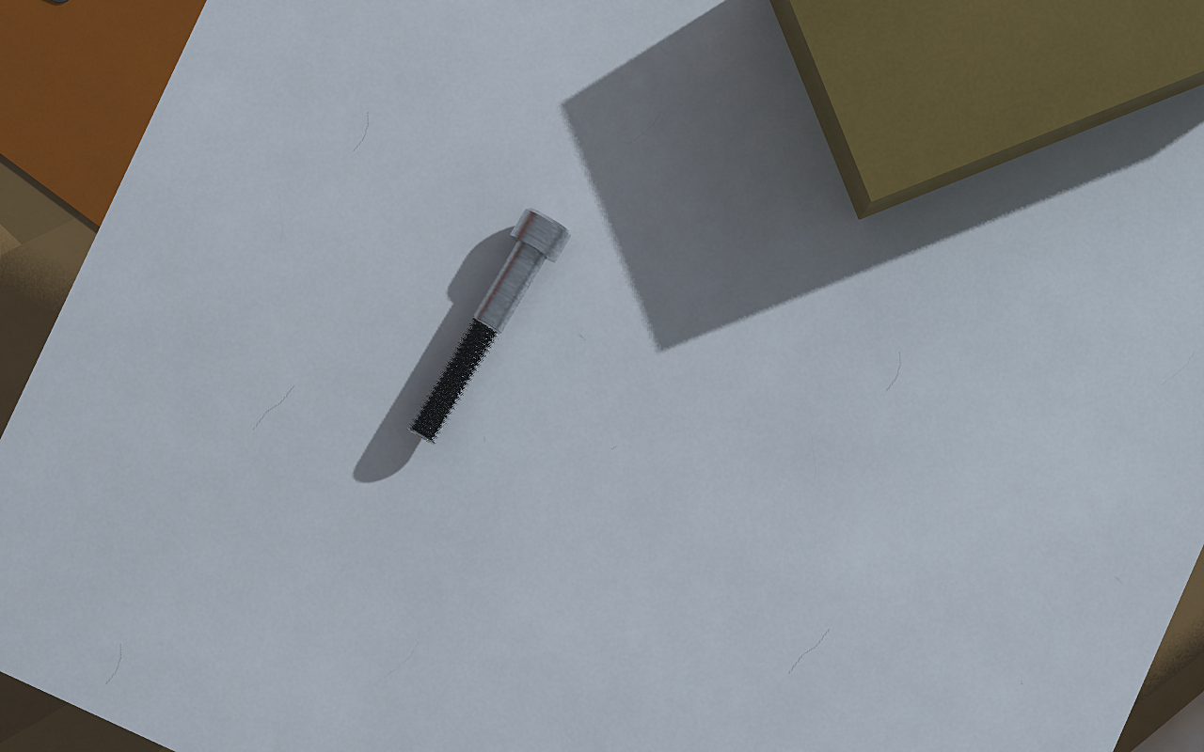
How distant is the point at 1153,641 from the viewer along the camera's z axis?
1.671ft

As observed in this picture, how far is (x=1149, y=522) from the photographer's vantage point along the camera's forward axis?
511mm

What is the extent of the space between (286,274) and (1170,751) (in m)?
0.284

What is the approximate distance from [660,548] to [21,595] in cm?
11.1

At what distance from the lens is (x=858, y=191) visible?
50.1 cm

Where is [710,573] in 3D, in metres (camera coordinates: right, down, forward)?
(0.019, 0.034, 0.510)

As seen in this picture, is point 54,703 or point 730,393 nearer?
point 730,393

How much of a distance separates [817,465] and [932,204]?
0.165ft

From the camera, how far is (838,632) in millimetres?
509

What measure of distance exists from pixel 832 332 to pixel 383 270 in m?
0.079

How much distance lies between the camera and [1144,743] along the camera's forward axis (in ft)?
2.397

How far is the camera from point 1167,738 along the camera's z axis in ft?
2.340

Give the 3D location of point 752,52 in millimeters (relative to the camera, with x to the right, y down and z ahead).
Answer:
(27, -57, 517)

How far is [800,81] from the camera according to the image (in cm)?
51.7

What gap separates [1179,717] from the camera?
72.7 cm

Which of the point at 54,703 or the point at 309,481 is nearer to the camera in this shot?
the point at 309,481
